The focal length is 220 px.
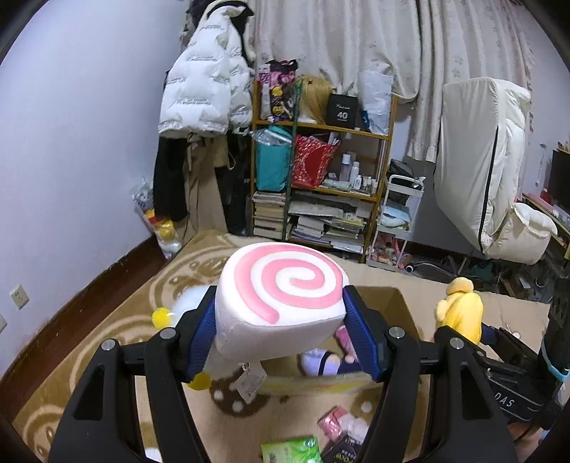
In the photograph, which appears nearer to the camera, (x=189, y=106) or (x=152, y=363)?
(x=152, y=363)

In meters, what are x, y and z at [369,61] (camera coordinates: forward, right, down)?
(0.829, 0.465, -0.903)

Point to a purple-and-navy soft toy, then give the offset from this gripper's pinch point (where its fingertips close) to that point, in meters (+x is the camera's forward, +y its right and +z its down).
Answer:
(321, 362), offset (0.135, 0.055, 0.146)

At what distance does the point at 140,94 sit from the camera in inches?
32.53

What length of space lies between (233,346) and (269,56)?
4.479ft

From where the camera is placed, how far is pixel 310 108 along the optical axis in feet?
3.16

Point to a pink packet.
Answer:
[333, 422]

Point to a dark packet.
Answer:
(342, 454)

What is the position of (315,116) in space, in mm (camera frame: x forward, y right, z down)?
(986, 166, -581)

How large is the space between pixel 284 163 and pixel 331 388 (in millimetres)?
964

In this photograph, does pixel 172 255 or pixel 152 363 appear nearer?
pixel 152 363

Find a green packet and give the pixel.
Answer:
[290, 451]

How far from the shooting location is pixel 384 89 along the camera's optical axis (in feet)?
2.64

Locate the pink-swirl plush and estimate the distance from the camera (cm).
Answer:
[281,292], 9.3 cm

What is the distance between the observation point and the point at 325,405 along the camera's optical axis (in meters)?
0.26

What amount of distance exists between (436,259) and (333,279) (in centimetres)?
162.9

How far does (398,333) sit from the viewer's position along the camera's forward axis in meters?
0.07

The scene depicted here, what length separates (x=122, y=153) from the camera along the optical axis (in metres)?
0.87

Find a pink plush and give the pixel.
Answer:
(344,338)

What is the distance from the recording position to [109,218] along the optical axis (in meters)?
0.89

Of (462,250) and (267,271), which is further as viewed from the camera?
(462,250)

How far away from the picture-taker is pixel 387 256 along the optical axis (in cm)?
120.0

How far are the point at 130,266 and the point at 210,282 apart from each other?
939 millimetres
